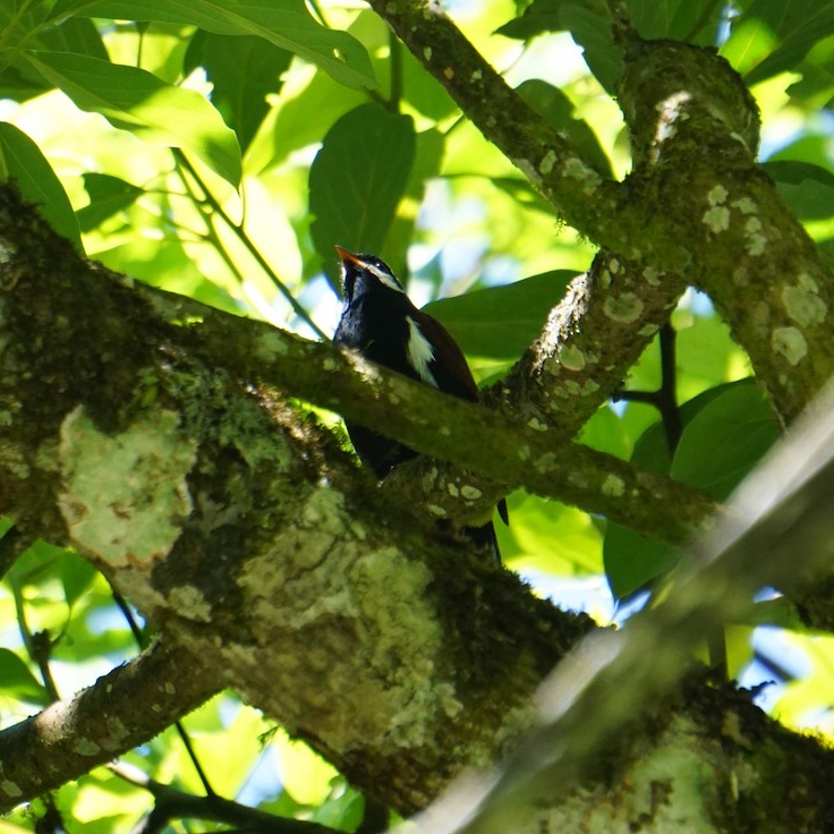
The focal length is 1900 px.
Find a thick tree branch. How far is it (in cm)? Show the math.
Pixel: (456, 431)
Endpoints: (194, 329), (696, 525)
Apparent size = sqrt((696 - 194)^2 + (525 - 329)^2) = 539 px
Physical size: about 28.8 cm
Depth = focal length * physical size / apparent size = 1900 * 28.8 / 539 = 101.5 cm
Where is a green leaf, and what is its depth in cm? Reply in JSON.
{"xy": [220, 8], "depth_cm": 109.8}
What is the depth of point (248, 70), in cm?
141.8
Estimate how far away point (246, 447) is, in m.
0.960
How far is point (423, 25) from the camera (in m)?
1.219
